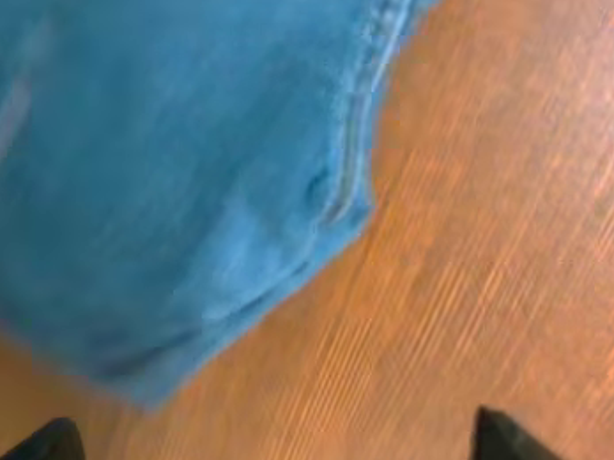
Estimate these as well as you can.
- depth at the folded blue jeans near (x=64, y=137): 0.260 m.
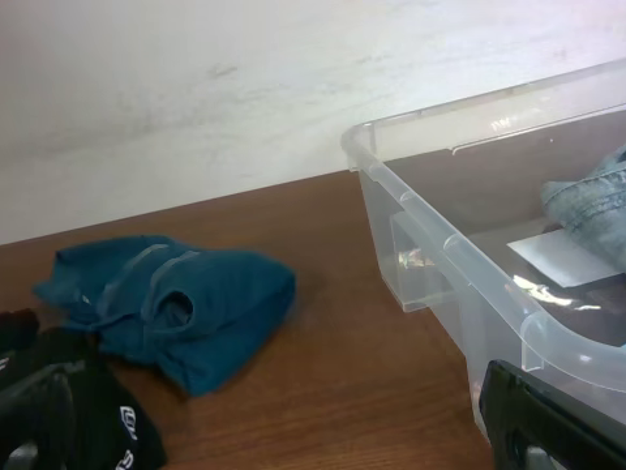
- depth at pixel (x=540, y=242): 0.400 m.
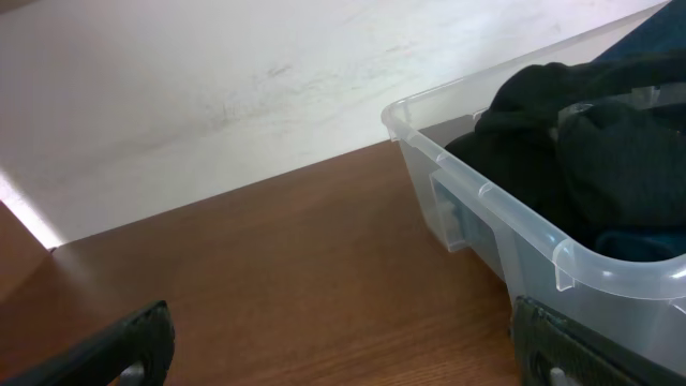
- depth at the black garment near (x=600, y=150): 0.180 m.
